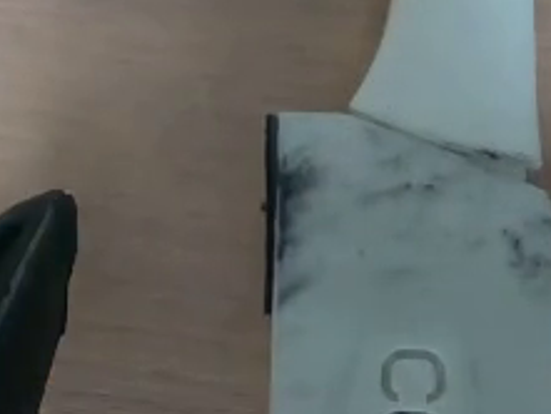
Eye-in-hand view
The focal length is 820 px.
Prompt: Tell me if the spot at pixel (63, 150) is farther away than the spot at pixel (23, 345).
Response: Yes.

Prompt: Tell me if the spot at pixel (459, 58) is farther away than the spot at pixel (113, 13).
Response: No.

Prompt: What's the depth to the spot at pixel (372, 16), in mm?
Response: 146 mm.

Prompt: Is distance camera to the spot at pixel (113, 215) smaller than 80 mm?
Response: No.

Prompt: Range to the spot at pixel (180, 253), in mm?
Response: 142 mm.

